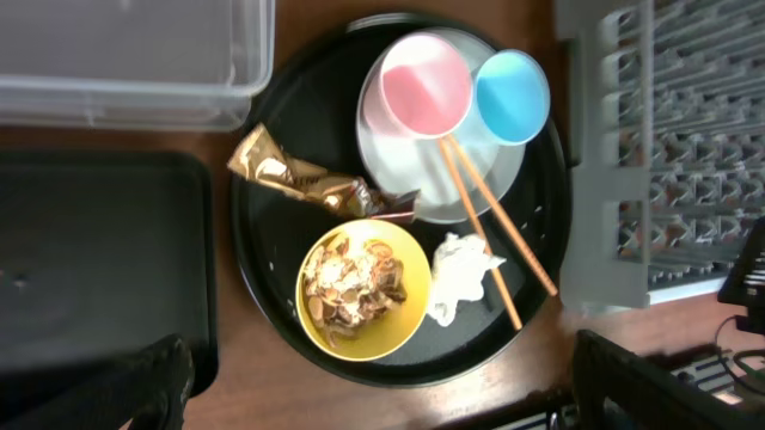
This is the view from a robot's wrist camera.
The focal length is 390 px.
### For a straight-on approach to the tray at (304,106), what lateral and vertical repositioning does the gripper need first? Answer in a sentence.
The planar move that aligns the end effector with the tray at (304,106) is 2.8 inches left and 0.2 inches up.

### Before grasping the small pink cup at (418,97), what lateral and vertical alignment move is needed? Answer in a sentence.
The planar move that aligns the end effector with the small pink cup at (418,97) is 1.2 inches right and 0.7 inches up.

### Checking alignment with the blue cup at (506,120): does the arm go left or right? Answer in a sentence.
Measured against the claw, the blue cup at (506,120) lies right.

### how far to the white tissue at (463,263) from the fingertips
Answer in a sentence.
The straight-line distance between the gripper tips and the white tissue at (463,263) is 11.3 inches.

### Going 5 inches along the direction the fingers point: short of the blue cup at (506,120) still? (Y/N)
Y.

